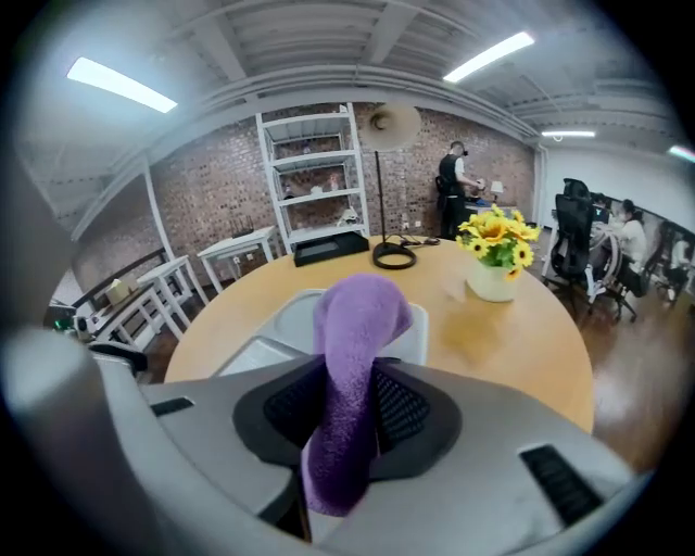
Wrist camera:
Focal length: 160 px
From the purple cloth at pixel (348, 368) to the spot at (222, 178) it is 2.91m.
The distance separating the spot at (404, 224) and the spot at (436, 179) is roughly 0.87m.
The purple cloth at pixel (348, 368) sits 0.08m from the camera.
